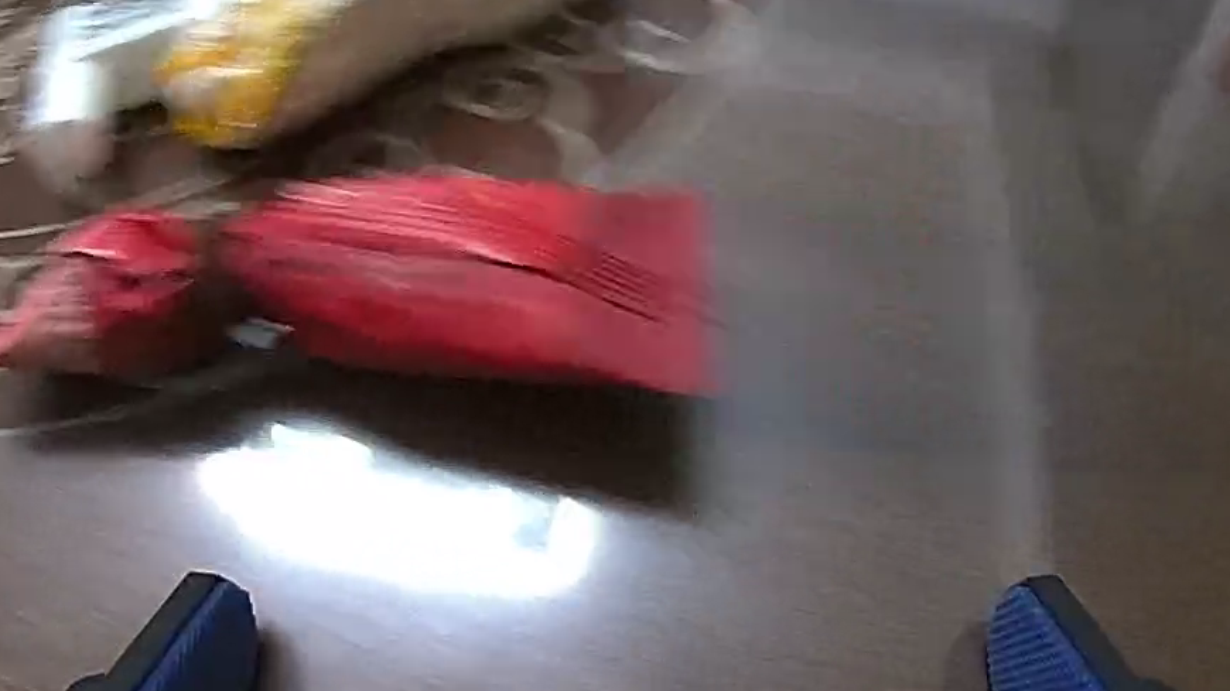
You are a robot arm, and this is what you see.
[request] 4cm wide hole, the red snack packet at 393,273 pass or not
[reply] Yes.
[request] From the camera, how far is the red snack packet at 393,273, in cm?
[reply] 11.8
